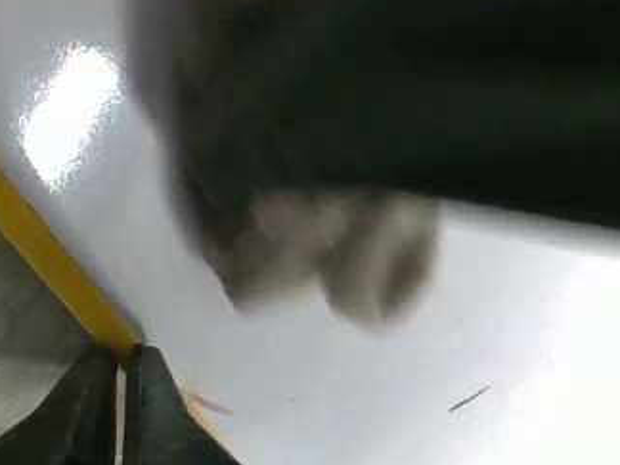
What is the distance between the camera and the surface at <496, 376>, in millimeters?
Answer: The surface at <496, 376> is at a depth of 207 millimeters.
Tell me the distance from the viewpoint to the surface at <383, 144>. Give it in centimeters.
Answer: From where the picture was taken, the surface at <383, 144> is about 10 centimeters away.
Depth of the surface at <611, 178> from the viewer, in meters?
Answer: The surface at <611, 178> has a depth from the camera of 0.09 meters.
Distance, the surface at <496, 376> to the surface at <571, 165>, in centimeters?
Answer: A string stretched from the surface at <496, 376> to the surface at <571, 165> would measure 12 centimeters.
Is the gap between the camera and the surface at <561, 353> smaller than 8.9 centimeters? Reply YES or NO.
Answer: NO.
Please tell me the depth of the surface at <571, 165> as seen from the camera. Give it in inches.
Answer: In camera coordinates, the surface at <571, 165> has a depth of 4 inches.
